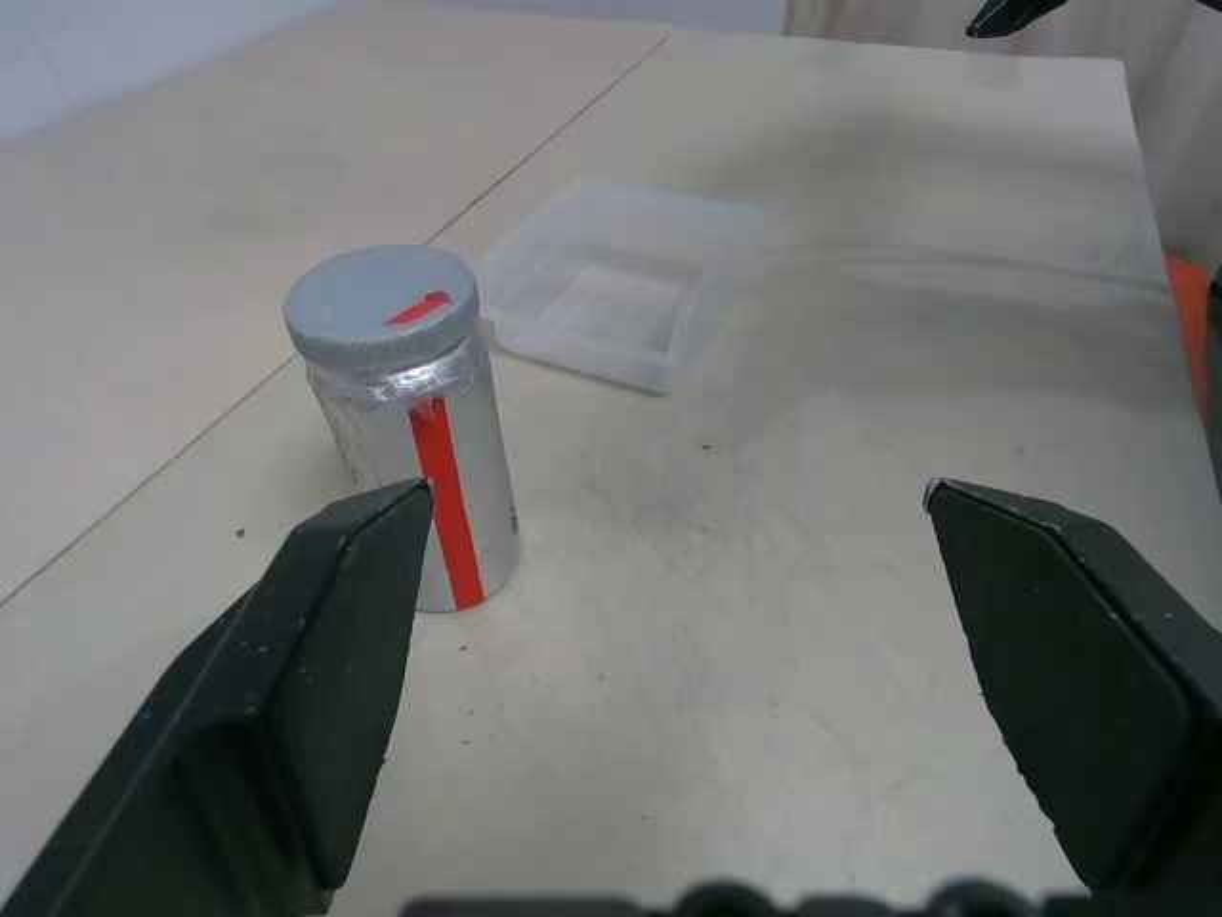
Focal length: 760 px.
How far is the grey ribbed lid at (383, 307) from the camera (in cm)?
18.8
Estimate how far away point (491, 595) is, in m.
0.249
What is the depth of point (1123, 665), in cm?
6.6
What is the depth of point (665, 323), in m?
0.356
